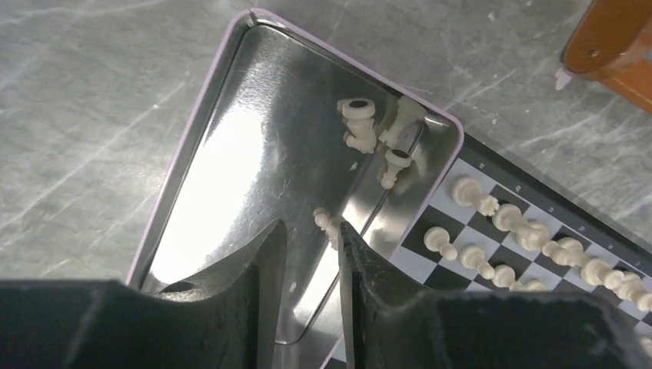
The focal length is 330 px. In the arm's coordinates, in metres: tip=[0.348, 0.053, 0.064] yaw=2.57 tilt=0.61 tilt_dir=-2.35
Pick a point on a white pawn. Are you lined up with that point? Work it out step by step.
White pawn: at (435, 237)
Spot straight below the gripper: (302, 188)
Error right in the picture ≈ 0.081 m
Error up in the picture ≈ -0.029 m
Picture right, in the arm's axes = (cos(yaw), sin(yaw)) = (cos(2.57), sin(2.57)) = (-0.841, 0.541)
Picture up, in the arm's axes = (-sin(yaw), cos(yaw)) = (-0.541, -0.841)
Move = error right * picture right + error up * picture up = 0.081 * (-0.841, 0.541) + (-0.029) * (-0.541, -0.841) = (-0.052, 0.068) m
Target = tip + move = (0.348, 0.053) + (-0.052, 0.068) = (0.296, 0.121) m
Distance to move = sqrt((-0.052)^2 + 0.068^2) = 0.086 m
Lined up (within 0.02 m)? 0.086 >= 0.02, so no
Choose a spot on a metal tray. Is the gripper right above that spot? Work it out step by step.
Metal tray: at (265, 165)
Spot straight below the gripper: (302, 188)
Error right in the picture ≈ -0.021 m
Error up in the picture ≈ 0.015 m
Picture right, in the arm's axes = (cos(yaw), sin(yaw)) = (cos(2.57), sin(2.57)) = (-0.841, 0.541)
Picture up, in the arm's axes = (-sin(yaw), cos(yaw)) = (-0.541, -0.841)
Move = error right * picture right + error up * picture up = -0.021 * (-0.841, 0.541) + 0.015 * (-0.541, -0.841) = (0.010, -0.024) m
Target = tip + move = (0.348, 0.053) + (0.010, -0.024) = (0.358, 0.029) m
Distance to move = sqrt(0.010^2 + (-0.024)^2) = 0.026 m
Lined up (within 0.02 m)? 0.026 >= 0.02, so no
